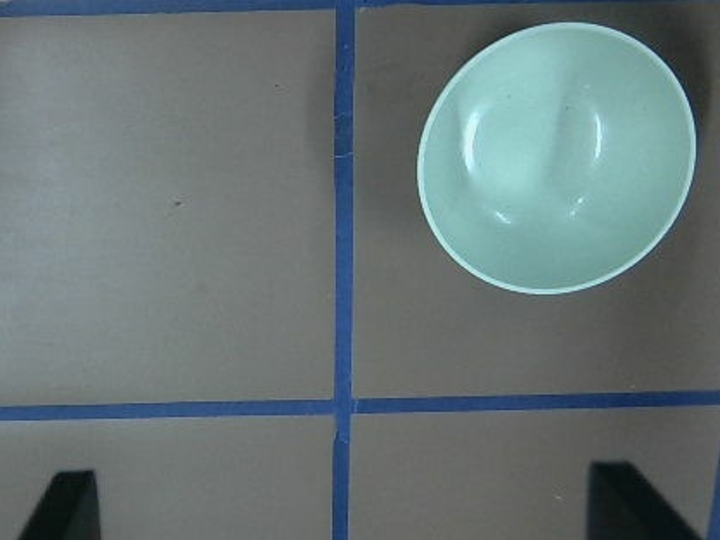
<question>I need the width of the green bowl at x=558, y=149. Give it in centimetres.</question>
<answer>Something like 13.5 centimetres.</answer>
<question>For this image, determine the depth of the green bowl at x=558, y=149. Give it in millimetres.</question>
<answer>Close to 442 millimetres.</answer>
